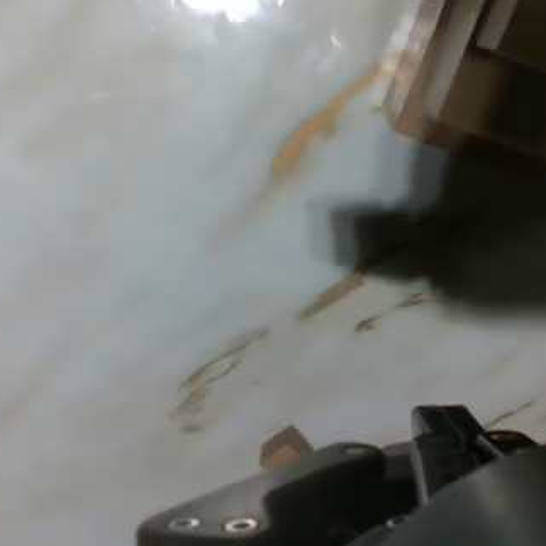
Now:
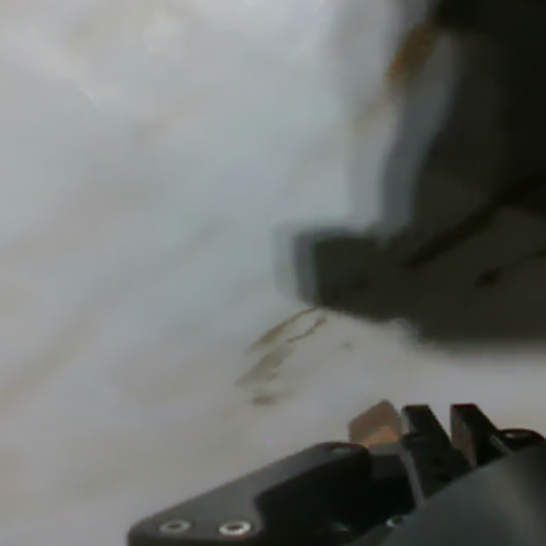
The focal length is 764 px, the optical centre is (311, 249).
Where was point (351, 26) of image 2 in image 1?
[241, 136]
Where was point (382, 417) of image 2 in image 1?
[286, 440]
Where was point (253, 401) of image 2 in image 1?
[183, 429]
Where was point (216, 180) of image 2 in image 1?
[144, 255]
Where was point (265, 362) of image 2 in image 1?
[192, 397]
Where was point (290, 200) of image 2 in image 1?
[204, 269]
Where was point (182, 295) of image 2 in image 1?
[122, 346]
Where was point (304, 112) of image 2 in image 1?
[210, 202]
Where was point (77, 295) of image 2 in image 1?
[39, 349]
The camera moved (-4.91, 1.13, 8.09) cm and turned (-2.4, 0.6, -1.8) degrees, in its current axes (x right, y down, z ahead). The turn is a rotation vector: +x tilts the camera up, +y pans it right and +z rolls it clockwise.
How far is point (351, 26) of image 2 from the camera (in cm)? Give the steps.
In image 1: (241, 136)
Lens distortion: small
With the camera's turn undone = (241, 136) rotated by (2.4, -0.6, 1.8) degrees = (237, 101)
Parallax in x = 237 - 351 = -114 px
Pixels from centre = 237 - 311 = -74 px
Depth = (focal length · move right - pixels from centre · move ahead) / parallax = (764 · (-4.91) - (-74) · 8.09) / (-114) = (-3751.24 - (-598.66)) / (-114) = -3152.58 / (-114) = 27.7 cm
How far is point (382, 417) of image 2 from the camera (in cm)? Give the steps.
In image 1: (286, 440)
Lens distortion: small
With the camera's turn undone = (286, 440) rotated by (2.4, -0.6, 1.8) degrees = (273, 405)
Parallax in x = 273 - 382 = -109 px
Pixels from centre = 273 - 311 = -38 px
Depth = (focal length · move right - pixels from centre · move ahead) / parallax = (764 · (-4.91) - (-38) · 8.09) / (-109) = (-3751.24 - (-307.42)) / (-109) = -3443.82 / (-109) = 31.6 cm
